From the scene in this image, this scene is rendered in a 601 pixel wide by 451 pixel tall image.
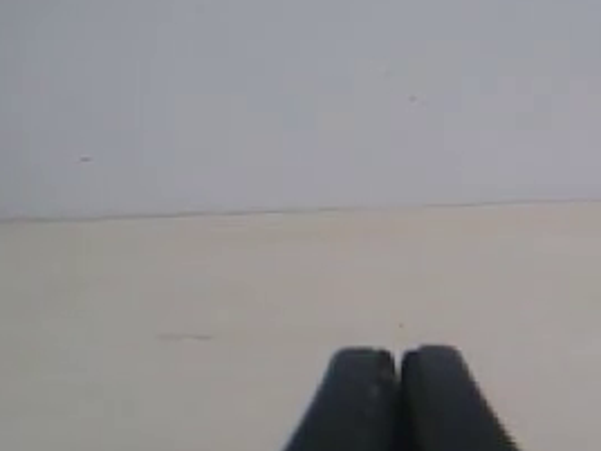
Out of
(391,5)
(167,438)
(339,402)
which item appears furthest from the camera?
(391,5)

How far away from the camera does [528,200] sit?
28.44 inches

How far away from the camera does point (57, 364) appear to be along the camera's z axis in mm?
593

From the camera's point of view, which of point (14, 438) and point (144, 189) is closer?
point (14, 438)

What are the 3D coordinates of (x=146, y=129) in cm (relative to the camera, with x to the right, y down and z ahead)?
(-9.5, -6.0, 69.6)

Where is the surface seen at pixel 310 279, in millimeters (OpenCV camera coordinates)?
(6, 31, 650)

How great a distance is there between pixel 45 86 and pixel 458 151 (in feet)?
0.85

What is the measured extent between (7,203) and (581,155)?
0.37m

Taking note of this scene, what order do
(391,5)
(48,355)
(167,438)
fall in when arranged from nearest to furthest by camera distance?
(167,438), (48,355), (391,5)

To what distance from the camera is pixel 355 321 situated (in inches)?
23.98

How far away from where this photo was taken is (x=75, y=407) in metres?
0.56

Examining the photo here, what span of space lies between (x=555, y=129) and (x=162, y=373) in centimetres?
29.4

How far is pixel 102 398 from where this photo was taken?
565 millimetres

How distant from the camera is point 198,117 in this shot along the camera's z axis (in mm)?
692

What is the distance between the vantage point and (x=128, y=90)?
2.239 ft

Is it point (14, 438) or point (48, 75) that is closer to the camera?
point (14, 438)

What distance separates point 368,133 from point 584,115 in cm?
13.9

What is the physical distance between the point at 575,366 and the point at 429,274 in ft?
0.37

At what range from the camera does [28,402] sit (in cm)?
56.7

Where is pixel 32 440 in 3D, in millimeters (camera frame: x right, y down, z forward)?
(-124, 99, 542)

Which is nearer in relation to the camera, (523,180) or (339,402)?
(339,402)

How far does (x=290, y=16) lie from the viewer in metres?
0.66

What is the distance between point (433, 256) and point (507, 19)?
0.15 m
